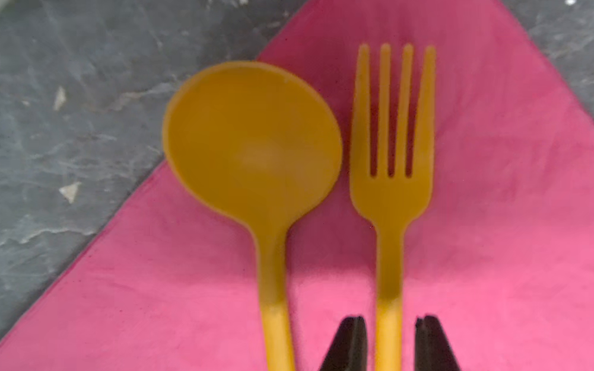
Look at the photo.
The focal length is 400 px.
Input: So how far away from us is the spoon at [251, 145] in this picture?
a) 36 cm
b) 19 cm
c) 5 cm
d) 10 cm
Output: d) 10 cm
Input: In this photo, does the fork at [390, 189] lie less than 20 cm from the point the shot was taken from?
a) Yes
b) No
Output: a) Yes
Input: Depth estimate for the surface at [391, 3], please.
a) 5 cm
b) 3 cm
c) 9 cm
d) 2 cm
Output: c) 9 cm
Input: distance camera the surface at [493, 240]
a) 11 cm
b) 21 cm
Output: a) 11 cm
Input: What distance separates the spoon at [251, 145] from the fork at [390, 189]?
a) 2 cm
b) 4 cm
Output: b) 4 cm
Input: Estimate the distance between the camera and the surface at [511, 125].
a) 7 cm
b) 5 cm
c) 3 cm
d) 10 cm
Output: d) 10 cm
